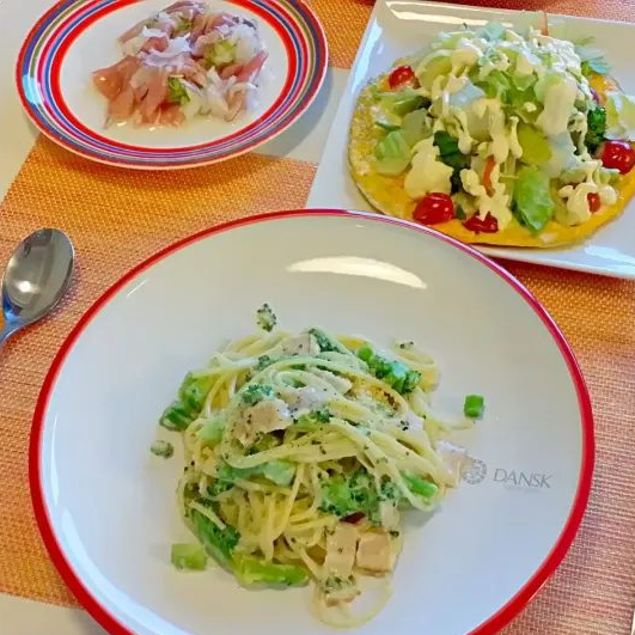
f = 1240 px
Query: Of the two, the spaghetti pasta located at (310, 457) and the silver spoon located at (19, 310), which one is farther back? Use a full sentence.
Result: Of the spaghetti pasta located at (310, 457) and the silver spoon located at (19, 310), the camera is farther from the silver spoon.
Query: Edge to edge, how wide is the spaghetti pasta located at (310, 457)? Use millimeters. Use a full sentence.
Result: The physical width of the spaghetti pasta located at (310, 457) comes out to 148 mm.
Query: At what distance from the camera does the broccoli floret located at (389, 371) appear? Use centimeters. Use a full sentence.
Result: Relative to the camera, the broccoli floret located at (389, 371) sits at a depth of 59.6 cm.
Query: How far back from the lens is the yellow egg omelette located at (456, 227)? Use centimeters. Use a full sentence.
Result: The estimated depth of the yellow egg omelette located at (456, 227) from the camera is 69.1 cm.
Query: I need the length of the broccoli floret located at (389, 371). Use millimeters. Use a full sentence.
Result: The span of the broccoli floret located at (389, 371) along its longest direction is 33 mm.
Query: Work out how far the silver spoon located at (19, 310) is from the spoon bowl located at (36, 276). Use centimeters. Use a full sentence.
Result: distance from the silver spoon located at (19, 310) to the spoon bowl located at (36, 276) is roughly 2.5 cm
